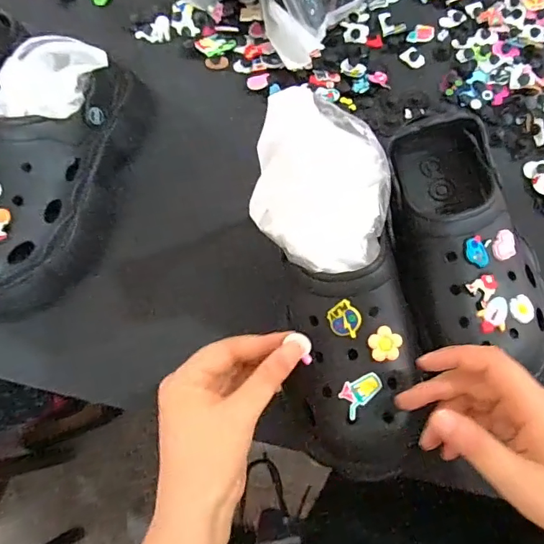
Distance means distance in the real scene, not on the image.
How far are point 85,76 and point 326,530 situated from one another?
483mm

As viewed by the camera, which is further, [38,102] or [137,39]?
[137,39]

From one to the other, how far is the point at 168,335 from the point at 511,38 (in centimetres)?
48.6

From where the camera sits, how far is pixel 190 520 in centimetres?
29.3

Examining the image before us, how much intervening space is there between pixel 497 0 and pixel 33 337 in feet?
1.939

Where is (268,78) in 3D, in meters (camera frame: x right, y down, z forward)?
(0.004, -0.212, 0.509)

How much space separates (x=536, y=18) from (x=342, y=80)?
0.238m

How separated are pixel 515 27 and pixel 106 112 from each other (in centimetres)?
44.4

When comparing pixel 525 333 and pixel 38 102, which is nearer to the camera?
pixel 525 333

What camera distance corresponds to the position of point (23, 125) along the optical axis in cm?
42.9

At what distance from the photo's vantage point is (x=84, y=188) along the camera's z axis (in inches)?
18.13

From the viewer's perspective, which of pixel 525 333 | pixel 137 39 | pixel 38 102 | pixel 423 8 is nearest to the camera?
pixel 525 333

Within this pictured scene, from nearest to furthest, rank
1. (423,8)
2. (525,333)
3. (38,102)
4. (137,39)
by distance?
(525,333) → (38,102) → (423,8) → (137,39)

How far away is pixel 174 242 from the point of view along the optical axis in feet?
1.618

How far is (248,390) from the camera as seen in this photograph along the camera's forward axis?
0.302 meters

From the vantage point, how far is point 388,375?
32.2 centimetres

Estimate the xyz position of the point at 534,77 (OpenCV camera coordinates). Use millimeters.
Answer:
(281, -207, 437)

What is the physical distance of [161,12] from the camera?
1.873ft

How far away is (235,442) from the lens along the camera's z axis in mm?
298

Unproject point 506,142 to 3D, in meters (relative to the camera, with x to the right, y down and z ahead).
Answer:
(0.241, -0.132, 0.429)

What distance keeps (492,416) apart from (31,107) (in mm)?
429

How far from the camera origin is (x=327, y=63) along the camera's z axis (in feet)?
1.649
